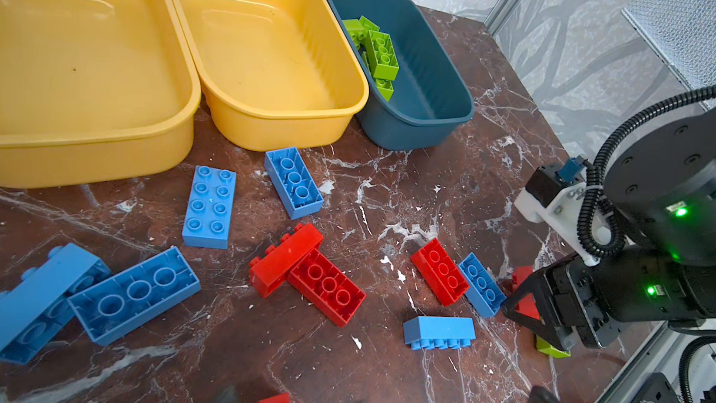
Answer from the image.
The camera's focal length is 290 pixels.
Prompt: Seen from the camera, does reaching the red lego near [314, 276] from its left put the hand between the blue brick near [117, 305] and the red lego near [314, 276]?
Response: yes

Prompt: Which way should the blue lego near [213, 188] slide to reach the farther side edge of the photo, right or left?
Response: right

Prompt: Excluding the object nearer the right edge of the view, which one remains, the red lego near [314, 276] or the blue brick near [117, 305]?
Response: the blue brick

